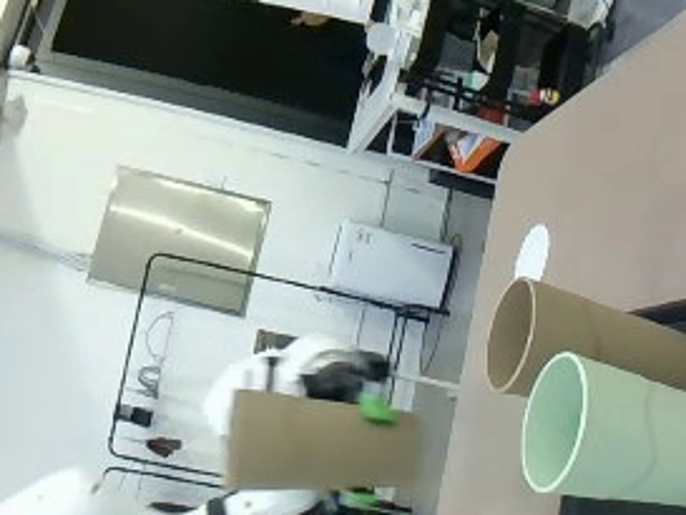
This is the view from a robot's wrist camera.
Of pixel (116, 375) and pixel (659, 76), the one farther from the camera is pixel (116, 375).
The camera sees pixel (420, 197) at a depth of 4.74 m.
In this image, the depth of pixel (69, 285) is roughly 4.34 m.
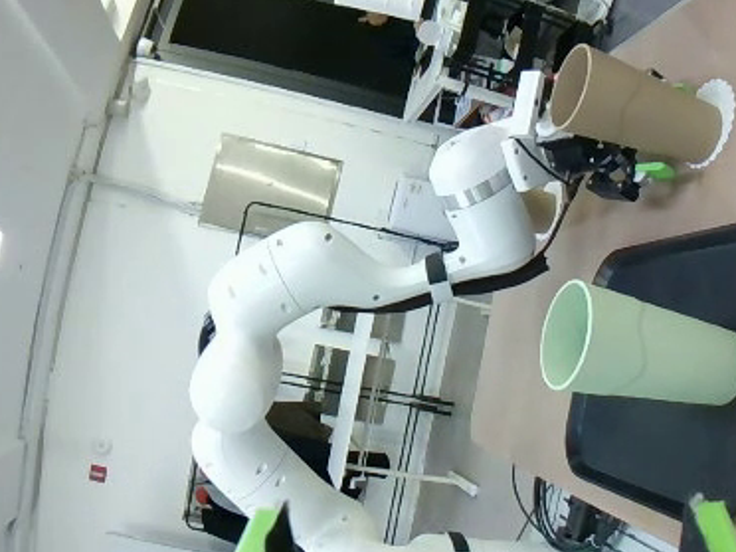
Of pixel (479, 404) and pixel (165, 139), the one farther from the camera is pixel (165, 139).
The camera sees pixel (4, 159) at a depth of 3.08 m.
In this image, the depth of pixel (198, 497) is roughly 4.05 m.
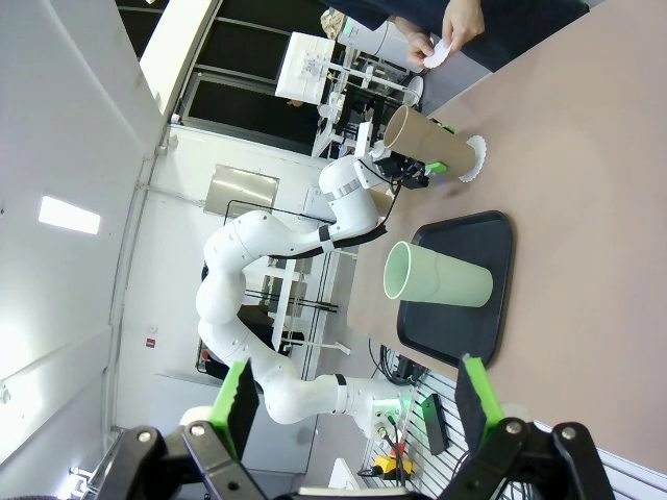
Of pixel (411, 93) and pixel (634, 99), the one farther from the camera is pixel (411, 93).
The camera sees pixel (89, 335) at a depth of 3.04 m.
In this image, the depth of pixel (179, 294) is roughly 4.10 m.
